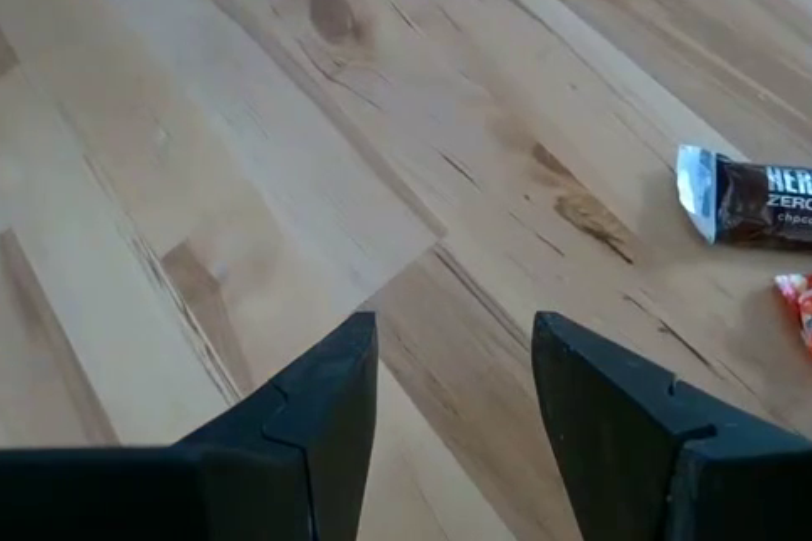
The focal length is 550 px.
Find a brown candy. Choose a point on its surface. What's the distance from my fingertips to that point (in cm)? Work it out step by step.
Where the fingertips would meet: pixel (466, 333), depth ≈ 10.9 cm
Brown candy: pixel (797, 205), depth ≈ 15.6 cm
Forward = object depth - fingertip depth = 15.6 - 10.9 = 4.7 cm
Right of the fingertips ≈ 10.0 cm
Down from the fingertips ≈ -2.8 cm
Distance = √(forward² + right² + down²) = √(4.7² + 10.0² + (-2.8)²) = 11.4 cm
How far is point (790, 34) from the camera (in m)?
0.182
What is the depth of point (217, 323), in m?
0.191
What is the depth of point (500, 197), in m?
0.185
